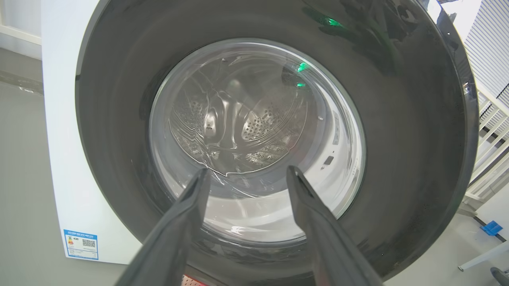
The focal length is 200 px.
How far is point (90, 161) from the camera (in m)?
0.27
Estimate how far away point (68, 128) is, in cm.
26.8
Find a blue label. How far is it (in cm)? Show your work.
Position in the image: (81, 244)
Edges: (65, 243), (98, 246)
Apparent size = √((98 - 65)² + (246 - 243)²) = 33 px
Actual size ≈ 6.9 cm
Depth = focal length × actual size / apparent size = 200 × 6.9 / 33 = 41.8 cm
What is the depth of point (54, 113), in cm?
25.6
